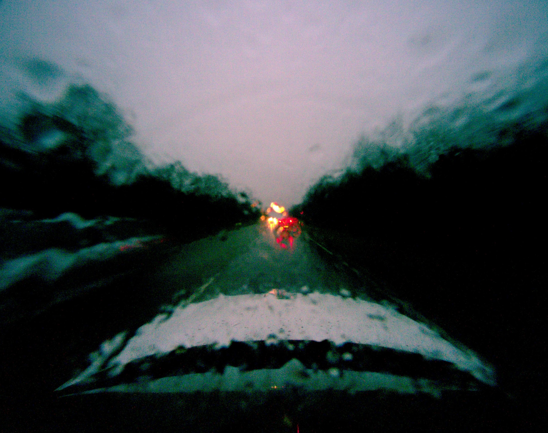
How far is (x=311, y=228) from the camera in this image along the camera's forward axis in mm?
24914

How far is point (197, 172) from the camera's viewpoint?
25509 mm

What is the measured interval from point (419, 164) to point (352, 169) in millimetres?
5228

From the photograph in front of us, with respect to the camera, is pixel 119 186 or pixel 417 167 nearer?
pixel 119 186

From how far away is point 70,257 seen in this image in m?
2.87

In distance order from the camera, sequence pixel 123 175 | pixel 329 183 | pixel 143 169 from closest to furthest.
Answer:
pixel 123 175
pixel 143 169
pixel 329 183

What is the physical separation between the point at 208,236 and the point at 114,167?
25.5 ft

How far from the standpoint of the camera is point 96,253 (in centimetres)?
322

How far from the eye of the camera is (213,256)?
7.84m

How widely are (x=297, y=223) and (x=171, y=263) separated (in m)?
26.8

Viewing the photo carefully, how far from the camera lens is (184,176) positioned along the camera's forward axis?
25.0 m

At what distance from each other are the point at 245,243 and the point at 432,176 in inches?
495

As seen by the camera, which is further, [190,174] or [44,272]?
[190,174]

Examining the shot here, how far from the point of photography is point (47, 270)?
2.63 meters

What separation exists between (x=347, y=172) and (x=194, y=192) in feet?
60.6

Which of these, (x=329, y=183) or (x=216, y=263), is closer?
(x=216, y=263)

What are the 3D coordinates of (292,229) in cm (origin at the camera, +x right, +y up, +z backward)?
(160, -152, -2183)

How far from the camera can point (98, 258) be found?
3188mm

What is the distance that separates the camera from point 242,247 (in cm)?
1067

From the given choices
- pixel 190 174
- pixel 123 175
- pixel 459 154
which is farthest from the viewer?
pixel 190 174

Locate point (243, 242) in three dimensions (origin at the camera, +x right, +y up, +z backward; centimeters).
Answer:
(-210, -165, -1258)

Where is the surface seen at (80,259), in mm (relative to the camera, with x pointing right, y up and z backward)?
(-2804, -626, -2910)

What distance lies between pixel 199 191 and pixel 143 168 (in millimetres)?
9150
